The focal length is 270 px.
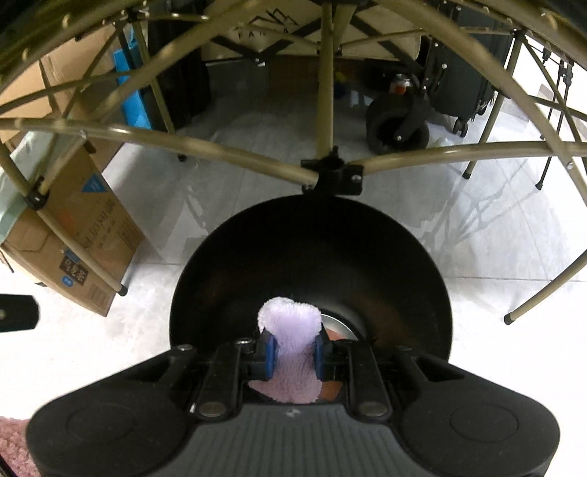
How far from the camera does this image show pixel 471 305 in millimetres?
465

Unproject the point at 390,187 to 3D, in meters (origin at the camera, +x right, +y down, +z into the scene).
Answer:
(0.236, -0.190, 0.624)

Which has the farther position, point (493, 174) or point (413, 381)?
point (493, 174)

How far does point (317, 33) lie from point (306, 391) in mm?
663

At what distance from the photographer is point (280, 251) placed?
0.958 feet

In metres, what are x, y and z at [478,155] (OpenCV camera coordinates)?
(0.144, -0.086, 0.165)

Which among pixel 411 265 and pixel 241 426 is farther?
pixel 411 265

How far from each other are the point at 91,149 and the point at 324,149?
0.45m

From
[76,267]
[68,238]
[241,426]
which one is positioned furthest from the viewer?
[76,267]

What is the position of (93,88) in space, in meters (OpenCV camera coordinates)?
(-0.636, -0.556, 0.546)

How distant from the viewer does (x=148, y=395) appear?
5.5 centimetres

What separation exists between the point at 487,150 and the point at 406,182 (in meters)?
0.51

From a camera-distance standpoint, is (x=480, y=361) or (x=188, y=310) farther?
(x=480, y=361)

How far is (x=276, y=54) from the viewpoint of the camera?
50.2 cm

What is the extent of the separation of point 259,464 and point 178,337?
0.18 metres

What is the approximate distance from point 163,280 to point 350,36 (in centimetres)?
67.9

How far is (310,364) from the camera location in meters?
0.12

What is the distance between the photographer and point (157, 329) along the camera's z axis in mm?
471

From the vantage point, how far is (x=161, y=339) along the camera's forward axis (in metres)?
0.46

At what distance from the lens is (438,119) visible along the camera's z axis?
2.636 ft

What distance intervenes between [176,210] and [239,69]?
940 millimetres

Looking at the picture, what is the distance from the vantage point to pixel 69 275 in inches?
14.49

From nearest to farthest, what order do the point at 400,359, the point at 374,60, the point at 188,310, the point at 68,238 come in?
the point at 400,359 → the point at 188,310 → the point at 68,238 → the point at 374,60
